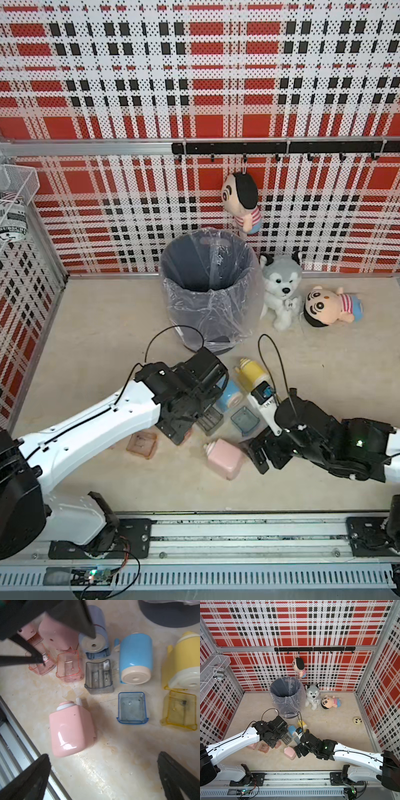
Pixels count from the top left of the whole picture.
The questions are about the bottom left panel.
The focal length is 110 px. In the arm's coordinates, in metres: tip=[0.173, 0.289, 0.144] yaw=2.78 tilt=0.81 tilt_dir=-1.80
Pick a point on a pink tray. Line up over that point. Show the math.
Pink tray: at (69, 666)
Spot straight below the gripper: (113, 750)
Gap right in the image ~ -0.108 m
Gap up in the image ~ 0.185 m
Image right, in the arm's axes = (cos(yaw), sin(yaw)) = (cos(2.78), sin(2.78)) = (-0.935, 0.354)
Image up, in the arm's axes = (-sin(yaw), cos(yaw)) = (-0.354, -0.935)
Move = gap right * image right + gap up * image up = -0.108 * (-0.935, 0.354) + 0.185 * (-0.354, -0.935) = (0.035, -0.211) m
New position = tip + move = (0.173, 0.289) + (0.035, -0.211) = (0.208, 0.078) m
Length of the move = sqrt(0.035**2 + (-0.211)**2) = 0.214 m
Lined up before moving (within 0.02 m)? 0.214 >= 0.02, so no
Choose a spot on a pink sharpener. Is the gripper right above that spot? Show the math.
Pink sharpener: at (71, 728)
Spot straight below the gripper: (113, 750)
Gap right in the image ~ -0.057 m
Gap up in the image ~ 0.032 m
Image right, in the arm's axes = (cos(yaw), sin(yaw)) = (cos(2.78), sin(2.78)) = (-0.935, 0.354)
Image up, in the arm's axes = (-sin(yaw), cos(yaw)) = (-0.354, -0.935)
Move = gap right * image right + gap up * image up = -0.057 * (-0.935, 0.354) + 0.032 * (-0.354, -0.935) = (0.042, -0.050) m
New position = tip + move = (0.173, 0.289) + (0.042, -0.050) = (0.215, 0.239) m
Length of the move = sqrt(0.042**2 + (-0.050)**2) = 0.065 m
Lined up (within 0.02 m)? 0.065 >= 0.02, so no
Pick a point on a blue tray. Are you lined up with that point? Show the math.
Blue tray: at (132, 708)
Spot straight below the gripper: (113, 750)
Gap right in the image ~ 0.043 m
Gap up in the image ~ 0.077 m
Image right, in the arm's axes = (cos(yaw), sin(yaw)) = (cos(2.78), sin(2.78)) = (-0.935, 0.354)
Image up, in the arm's axes = (-sin(yaw), cos(yaw)) = (-0.354, -0.935)
Move = gap right * image right + gap up * image up = 0.043 * (-0.935, 0.354) + 0.077 * (-0.354, -0.935) = (-0.067, -0.057) m
New position = tip + move = (0.173, 0.289) + (-0.067, -0.057) = (0.106, 0.232) m
Length of the move = sqrt((-0.067)**2 + (-0.057)**2) = 0.088 m
Lined up (within 0.02 m)? 0.088 >= 0.02, so no
